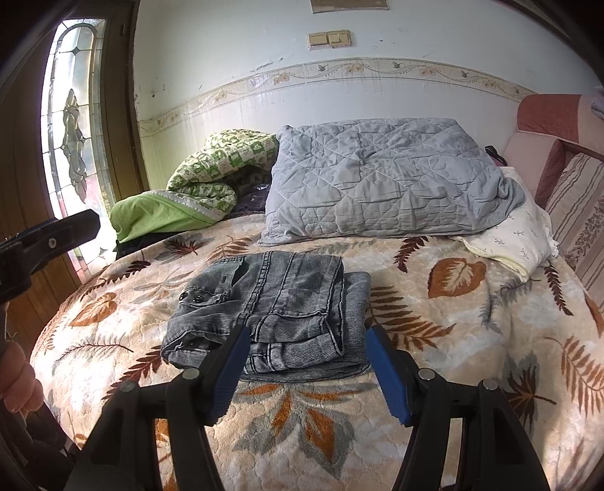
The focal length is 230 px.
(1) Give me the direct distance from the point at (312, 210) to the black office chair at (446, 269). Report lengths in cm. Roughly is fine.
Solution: not in view
(2) Do you see a leaf-patterned blanket anywhere?
Solution: yes
(3) Is a green patterned quilt in the frame?
Solution: yes
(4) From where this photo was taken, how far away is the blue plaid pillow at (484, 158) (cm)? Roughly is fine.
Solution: not visible
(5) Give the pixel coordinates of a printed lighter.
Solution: not visible
(6) How far is it from the grey quilted pillow at (385, 181) over to the point at (435, 144) (cm)? Roughly is fine.
Solution: 21
(7) Locate the grey denim pants and estimate the distance from the camera (cm).
Solution: (276, 310), 26 cm
